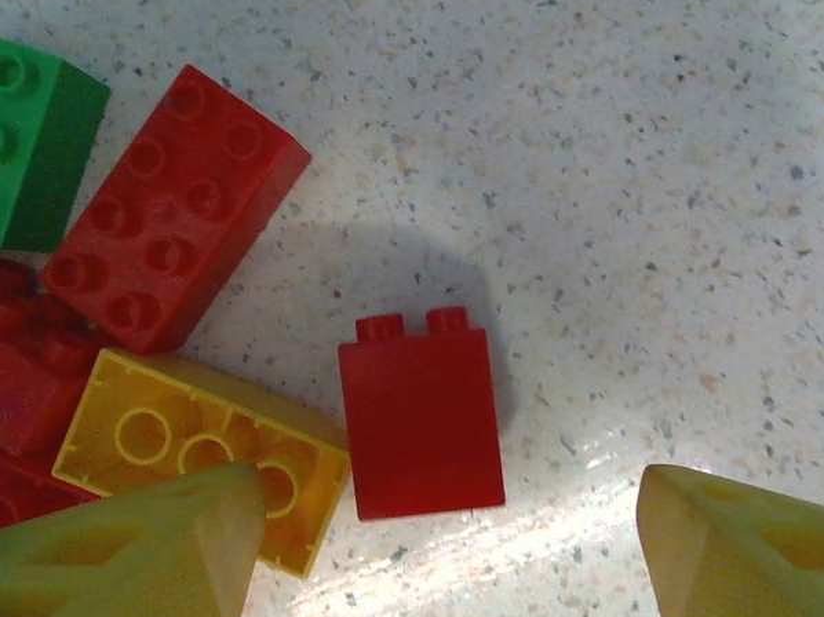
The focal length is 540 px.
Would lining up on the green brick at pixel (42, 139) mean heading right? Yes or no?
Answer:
No.
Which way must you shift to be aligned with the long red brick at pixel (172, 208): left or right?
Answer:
Left.
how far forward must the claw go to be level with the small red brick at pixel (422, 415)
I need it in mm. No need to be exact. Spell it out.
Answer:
Twenty-one millimetres.
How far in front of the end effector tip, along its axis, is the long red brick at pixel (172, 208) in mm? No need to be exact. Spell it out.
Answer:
Fifty-two millimetres.
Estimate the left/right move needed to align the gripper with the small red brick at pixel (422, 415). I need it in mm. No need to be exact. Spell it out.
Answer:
Six millimetres left.
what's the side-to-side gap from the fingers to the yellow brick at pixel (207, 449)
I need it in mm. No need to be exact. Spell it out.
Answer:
Fifty-seven millimetres left.
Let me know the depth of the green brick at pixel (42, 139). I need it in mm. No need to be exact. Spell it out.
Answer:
One hundred twenty-seven millimetres.
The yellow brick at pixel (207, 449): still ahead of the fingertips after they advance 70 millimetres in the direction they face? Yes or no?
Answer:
No.
